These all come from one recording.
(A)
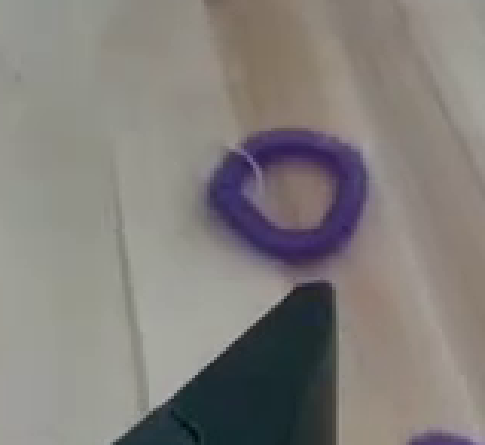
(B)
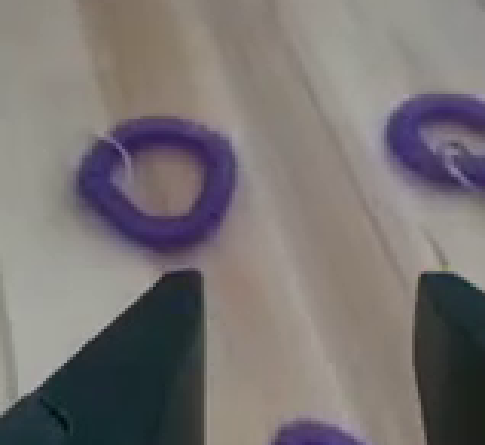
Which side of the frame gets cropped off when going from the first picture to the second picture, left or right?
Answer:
left
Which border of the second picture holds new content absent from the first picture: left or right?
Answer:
right
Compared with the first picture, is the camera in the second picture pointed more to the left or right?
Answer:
right
